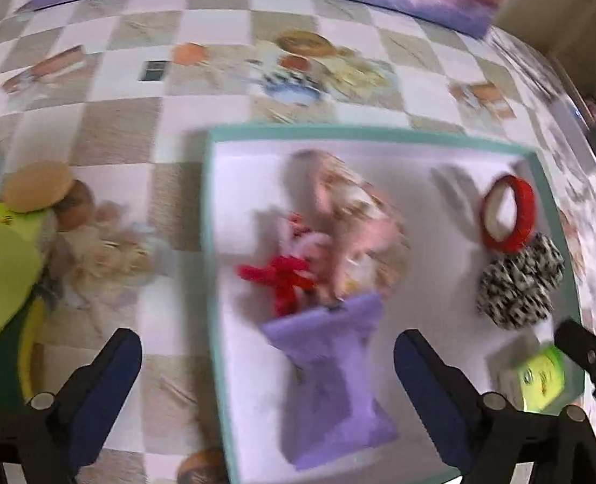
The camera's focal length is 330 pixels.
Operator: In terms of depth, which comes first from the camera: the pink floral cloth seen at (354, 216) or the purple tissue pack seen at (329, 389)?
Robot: The purple tissue pack
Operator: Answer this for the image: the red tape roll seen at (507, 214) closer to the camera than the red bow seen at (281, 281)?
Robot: No
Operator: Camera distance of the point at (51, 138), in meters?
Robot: 0.189 meters
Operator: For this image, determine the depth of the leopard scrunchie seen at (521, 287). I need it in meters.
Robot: 0.198 meters
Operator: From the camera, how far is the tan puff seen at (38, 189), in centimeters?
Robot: 15.7 centimeters
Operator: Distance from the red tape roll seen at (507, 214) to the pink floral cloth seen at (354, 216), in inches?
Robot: 6.8 inches
